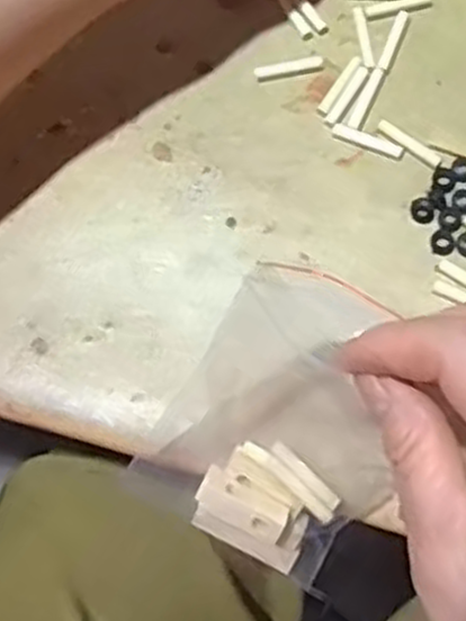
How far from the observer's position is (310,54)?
14.09 inches

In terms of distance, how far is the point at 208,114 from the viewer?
36.0 centimetres

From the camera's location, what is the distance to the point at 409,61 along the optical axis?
352 mm

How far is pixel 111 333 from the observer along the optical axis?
33.9 cm

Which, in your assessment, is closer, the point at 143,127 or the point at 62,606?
the point at 143,127

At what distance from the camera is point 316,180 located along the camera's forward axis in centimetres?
34.7

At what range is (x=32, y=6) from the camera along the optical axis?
0.292m

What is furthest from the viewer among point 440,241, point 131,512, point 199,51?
point 131,512

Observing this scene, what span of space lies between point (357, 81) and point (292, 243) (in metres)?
0.078

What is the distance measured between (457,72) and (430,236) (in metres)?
0.076

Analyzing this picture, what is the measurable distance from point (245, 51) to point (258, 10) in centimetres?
2.2

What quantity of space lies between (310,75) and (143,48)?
7.5 cm

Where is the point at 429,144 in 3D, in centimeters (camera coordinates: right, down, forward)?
(8.2, -6.9, 34.2)

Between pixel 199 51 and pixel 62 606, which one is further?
pixel 62 606

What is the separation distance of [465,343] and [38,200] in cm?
20.5

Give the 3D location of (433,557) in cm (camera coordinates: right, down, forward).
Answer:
(5.2, 6.3, 22.1)

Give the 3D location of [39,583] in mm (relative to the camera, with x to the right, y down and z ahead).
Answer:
(-88, 125, 426)

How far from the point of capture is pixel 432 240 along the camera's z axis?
1.094ft

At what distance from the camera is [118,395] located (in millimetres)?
332

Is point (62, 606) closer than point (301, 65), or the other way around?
point (301, 65)

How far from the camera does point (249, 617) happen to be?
45.0cm

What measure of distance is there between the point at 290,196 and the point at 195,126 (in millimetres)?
52

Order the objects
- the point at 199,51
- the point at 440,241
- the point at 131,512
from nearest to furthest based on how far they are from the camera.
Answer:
the point at 440,241 < the point at 199,51 < the point at 131,512
